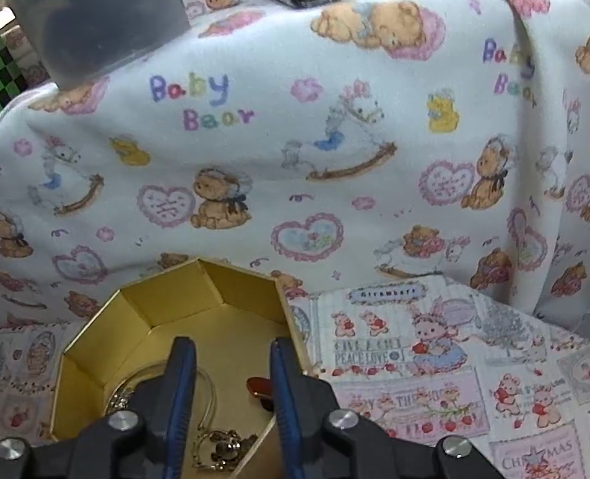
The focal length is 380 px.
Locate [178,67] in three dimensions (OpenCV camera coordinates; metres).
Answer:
(-0.041, -0.065, 0.126)

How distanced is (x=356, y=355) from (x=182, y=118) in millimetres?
133

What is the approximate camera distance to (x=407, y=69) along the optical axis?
0.13 m

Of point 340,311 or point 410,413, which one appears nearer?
point 410,413

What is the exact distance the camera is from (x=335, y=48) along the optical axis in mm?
122

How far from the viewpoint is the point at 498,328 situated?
0.18m

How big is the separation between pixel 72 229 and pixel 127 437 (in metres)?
0.15

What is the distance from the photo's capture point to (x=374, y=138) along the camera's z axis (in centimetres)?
14.5

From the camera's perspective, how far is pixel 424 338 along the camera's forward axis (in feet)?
0.59

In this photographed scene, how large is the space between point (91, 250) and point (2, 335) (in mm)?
147

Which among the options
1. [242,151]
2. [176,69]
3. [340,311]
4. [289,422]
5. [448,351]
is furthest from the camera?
[340,311]

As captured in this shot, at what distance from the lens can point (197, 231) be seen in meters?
0.18

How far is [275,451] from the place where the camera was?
0.404ft

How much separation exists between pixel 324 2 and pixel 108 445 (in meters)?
0.15

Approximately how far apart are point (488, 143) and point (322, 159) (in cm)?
7.8

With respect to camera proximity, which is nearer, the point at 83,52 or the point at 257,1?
the point at 83,52

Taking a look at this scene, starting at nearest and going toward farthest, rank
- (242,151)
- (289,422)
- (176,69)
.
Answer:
(289,422) → (176,69) → (242,151)

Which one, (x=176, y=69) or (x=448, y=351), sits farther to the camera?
(x=448, y=351)

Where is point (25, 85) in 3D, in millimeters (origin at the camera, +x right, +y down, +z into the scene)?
(-196, -120, 213)

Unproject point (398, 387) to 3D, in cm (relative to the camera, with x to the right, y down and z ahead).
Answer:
(5.0, 6.7, 16.2)

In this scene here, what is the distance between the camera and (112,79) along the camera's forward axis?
5.13 inches

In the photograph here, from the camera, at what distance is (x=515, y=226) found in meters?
0.18

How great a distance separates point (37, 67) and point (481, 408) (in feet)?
1.14
